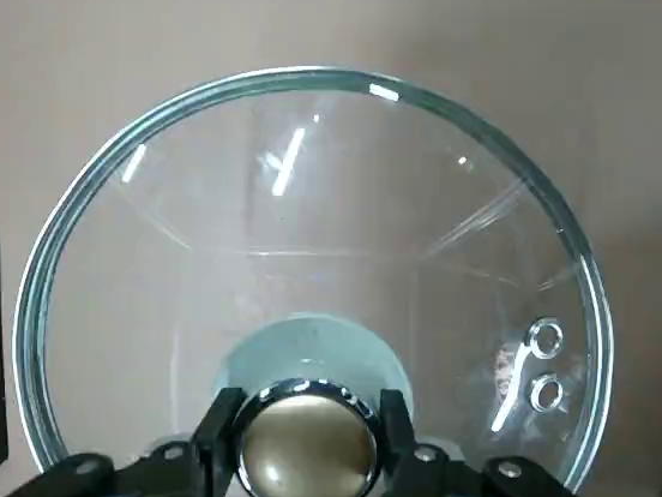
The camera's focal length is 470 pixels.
[request] Who's farther from the camera here, the point at (498,313) or the point at (40,419)?
[reply] The point at (498,313).
[request] Estimate depth: the point at (256,268).
[reply] Roughly 0.382m.
[request] The point at (263,357) and the point at (600,227): how much farther off is the second one?
[reply] Roughly 0.204m.
[request] Does the point at (475,275) sit beyond the 0.67m mark from the camera?
[reply] No.
[request] For this image, determine the depth of the point at (142,413).
[reply] Roughly 0.373m.
